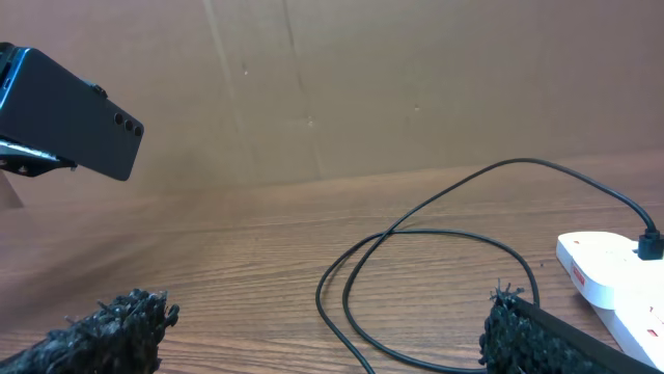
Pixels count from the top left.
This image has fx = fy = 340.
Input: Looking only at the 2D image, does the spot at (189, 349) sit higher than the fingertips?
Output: No.
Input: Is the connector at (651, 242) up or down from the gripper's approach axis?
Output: It's down in the gripper's frame.
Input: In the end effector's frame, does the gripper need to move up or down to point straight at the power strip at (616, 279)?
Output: It's down in the gripper's frame.
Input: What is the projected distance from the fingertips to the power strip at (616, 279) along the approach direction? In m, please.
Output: About 0.133 m.
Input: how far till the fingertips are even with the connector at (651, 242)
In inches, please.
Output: Approx. 5.5 in.
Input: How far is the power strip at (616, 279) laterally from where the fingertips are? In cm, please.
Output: Something like 22.1 cm to the right.
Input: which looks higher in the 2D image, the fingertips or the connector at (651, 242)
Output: In the 2D image, the connector at (651, 242) appears higher than the fingertips.
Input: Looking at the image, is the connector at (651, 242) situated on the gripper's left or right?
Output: That's right.
